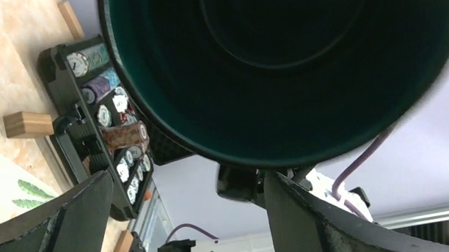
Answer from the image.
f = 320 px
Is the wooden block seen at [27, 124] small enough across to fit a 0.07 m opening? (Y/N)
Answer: Y
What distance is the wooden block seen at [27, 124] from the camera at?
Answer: 41.1 cm
